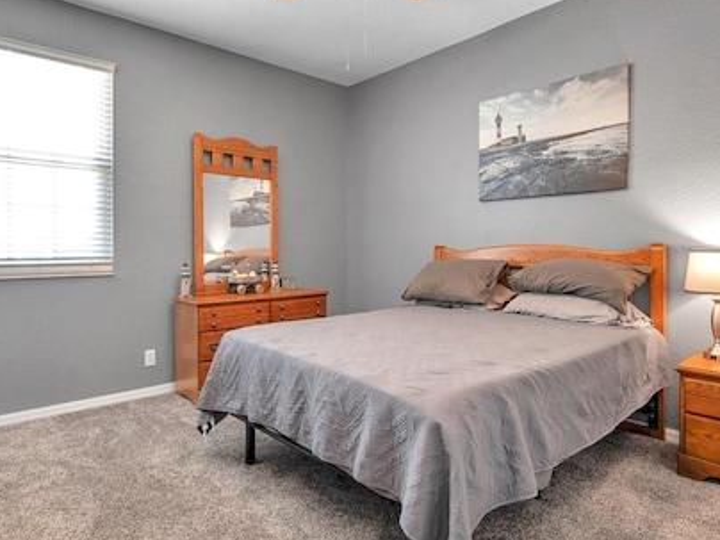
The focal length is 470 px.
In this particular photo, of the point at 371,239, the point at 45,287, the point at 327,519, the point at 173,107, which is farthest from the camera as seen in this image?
the point at 371,239

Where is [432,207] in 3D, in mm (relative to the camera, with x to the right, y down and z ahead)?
(621, -554, 4187)

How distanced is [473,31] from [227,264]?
270cm

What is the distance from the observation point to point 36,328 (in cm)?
298

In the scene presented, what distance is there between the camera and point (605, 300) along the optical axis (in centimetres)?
277

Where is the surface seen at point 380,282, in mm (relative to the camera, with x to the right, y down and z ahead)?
(187, 115, 4681)

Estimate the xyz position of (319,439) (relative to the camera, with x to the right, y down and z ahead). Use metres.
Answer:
(-0.16, 0.65, 1.85)

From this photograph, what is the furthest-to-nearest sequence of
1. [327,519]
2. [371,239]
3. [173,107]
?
1. [371,239]
2. [173,107]
3. [327,519]

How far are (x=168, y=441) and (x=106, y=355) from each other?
998 millimetres

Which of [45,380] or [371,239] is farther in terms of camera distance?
[371,239]

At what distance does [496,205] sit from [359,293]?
1.75 m

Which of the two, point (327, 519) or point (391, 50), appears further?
point (391, 50)

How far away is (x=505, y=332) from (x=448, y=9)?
2.28 metres

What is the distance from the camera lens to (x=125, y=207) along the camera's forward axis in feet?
11.0

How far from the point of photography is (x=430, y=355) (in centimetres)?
204

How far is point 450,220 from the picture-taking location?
4.05 metres

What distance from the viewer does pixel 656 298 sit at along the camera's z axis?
2.90 meters

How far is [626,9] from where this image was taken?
2971 mm

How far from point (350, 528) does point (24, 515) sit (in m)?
1.35

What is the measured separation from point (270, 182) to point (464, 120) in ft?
5.74

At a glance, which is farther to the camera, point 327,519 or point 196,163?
point 196,163

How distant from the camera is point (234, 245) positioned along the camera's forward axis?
156 inches

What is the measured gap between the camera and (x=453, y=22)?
137 inches
